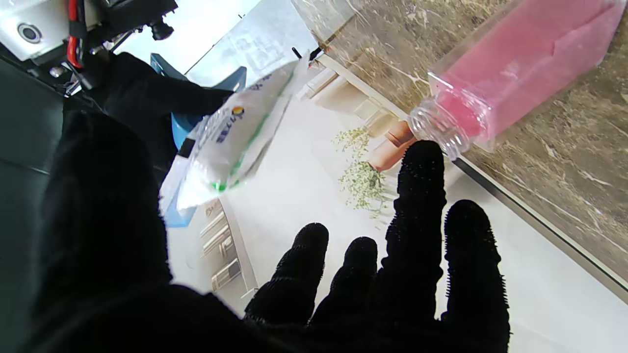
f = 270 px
Question: Tell me the distance from the viewpoint to the surface at (218, 276). Reply in plain English.
Answer: Its depth is about 83.3 cm.

Question: Please report the distance between the lens and the surface at (415, 80). Reply in plain English.
Answer: Its depth is about 46.7 cm.

Question: What's the camera depth reading for the surface at (520, 92)? Reply in plain English.
Answer: Roughly 16.2 cm.

Question: Camera distance of the surface at (285, 210)? Reply in plain English.
Answer: Its depth is about 85.8 cm.

Question: Distance from camera: which is greater, the surface at (614, 258) or the surface at (203, 42)? Reply in plain English.
Answer: The surface at (203, 42).

Question: Judge whether the surface at (330, 46) lies more than 100 cm away from the camera. Answer yes or no.
Answer: no

